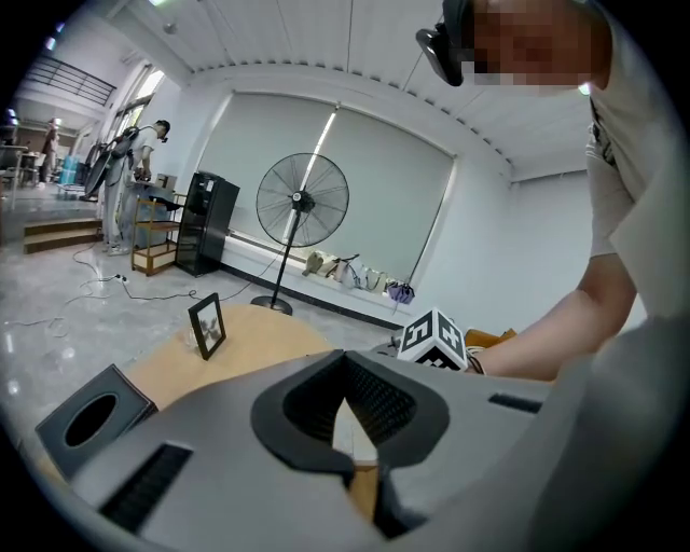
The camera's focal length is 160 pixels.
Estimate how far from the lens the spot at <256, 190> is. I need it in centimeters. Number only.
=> 189.2
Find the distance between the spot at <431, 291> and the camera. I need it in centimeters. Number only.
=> 199.3
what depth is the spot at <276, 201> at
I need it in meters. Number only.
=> 1.220
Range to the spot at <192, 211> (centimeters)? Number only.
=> 130.0
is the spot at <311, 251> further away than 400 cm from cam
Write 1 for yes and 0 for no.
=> 0
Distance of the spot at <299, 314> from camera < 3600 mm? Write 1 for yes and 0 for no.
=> 1
